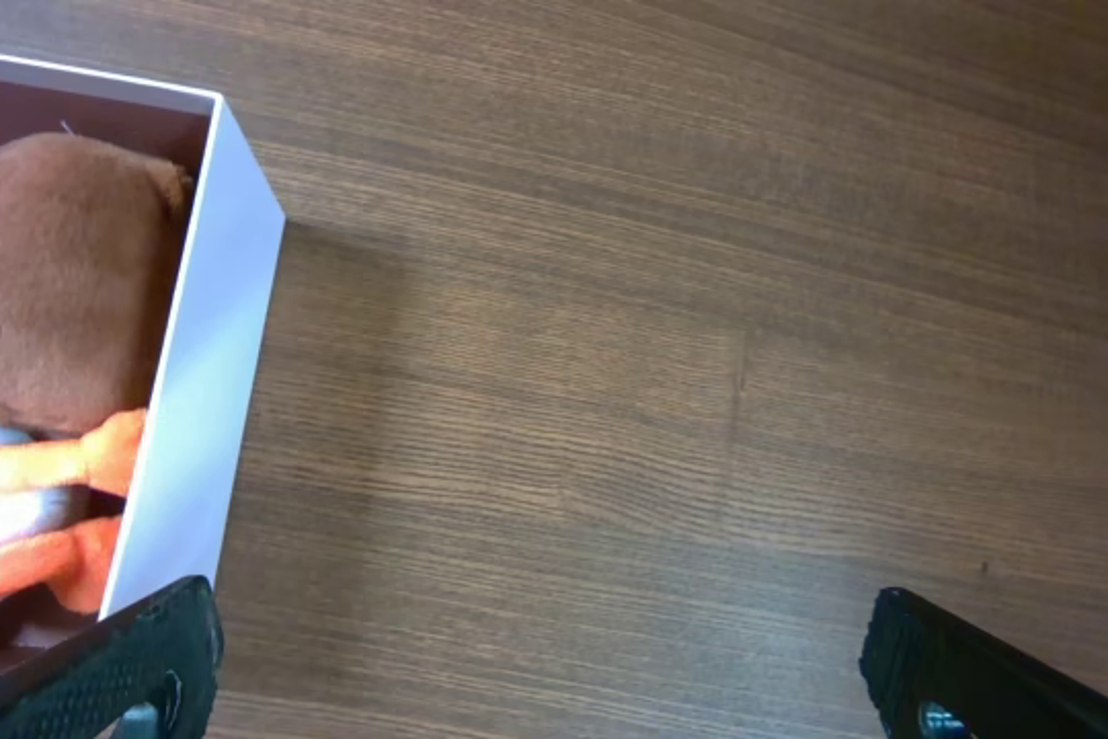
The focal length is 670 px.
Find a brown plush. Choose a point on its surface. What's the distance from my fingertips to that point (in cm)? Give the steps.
Where the fingertips would meet: pixel (552, 611), depth: about 9.5 cm
Brown plush: pixel (56, 253), depth: about 20.4 cm
Ahead = object depth - fingertip depth = 20.4 - 9.5 = 10.9 cm
Right of the fingertips: about -15.4 cm
Down from the fingertips: about -7.0 cm
Total distance = sqrt(ahead^2 + right^2 + down^2) = sqrt(10.9^2 + (-15.4)^2 + (-7.0)^2) = 20.1 cm
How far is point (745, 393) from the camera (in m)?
0.320
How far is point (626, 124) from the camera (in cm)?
34.4
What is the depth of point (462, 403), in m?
0.297
